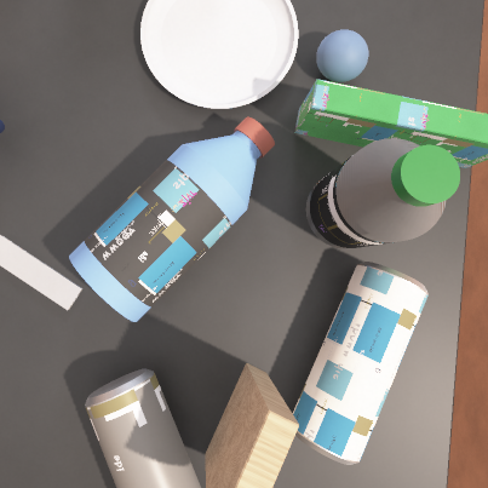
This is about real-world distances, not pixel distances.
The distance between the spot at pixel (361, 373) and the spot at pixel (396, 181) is 15 centimeters.
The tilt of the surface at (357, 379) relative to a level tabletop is 8°.
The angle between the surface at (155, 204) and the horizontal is 21°.
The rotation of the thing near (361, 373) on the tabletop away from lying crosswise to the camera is 65°.
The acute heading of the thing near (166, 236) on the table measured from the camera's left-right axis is 46°.
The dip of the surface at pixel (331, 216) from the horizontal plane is 90°.
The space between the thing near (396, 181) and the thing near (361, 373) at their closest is 1 centimeter.
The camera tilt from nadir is 6°.
